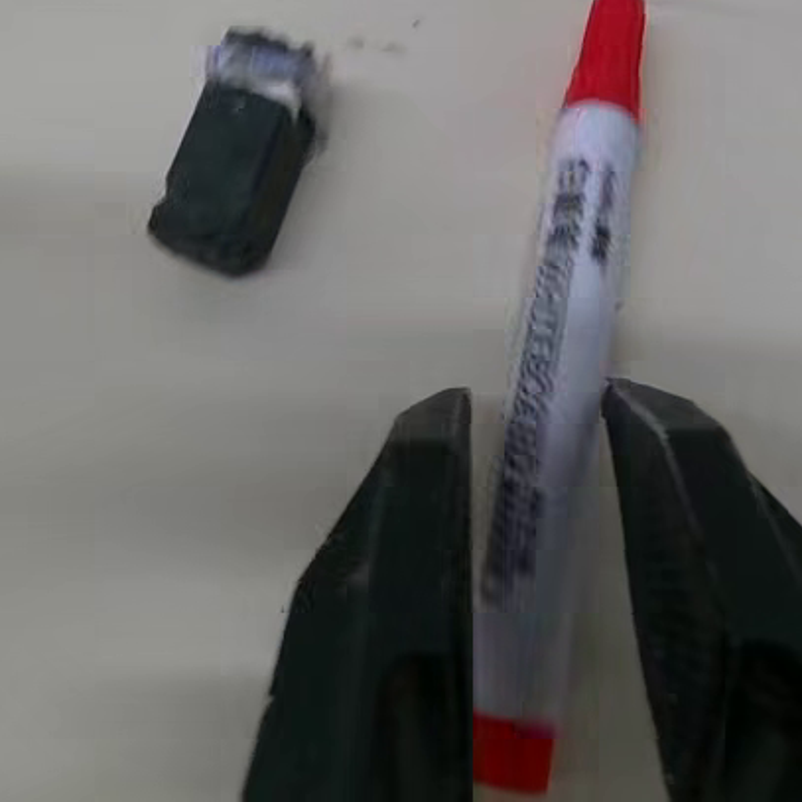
Can the hand, opened 0.3 inches, get around the small dark grey stick?

No

How far is the small dark grey stick from where the picture was taken? Answer in inches.

4.8 inches

how long is the small dark grey stick actually, not in the image
Answer in inches.

1.6 inches

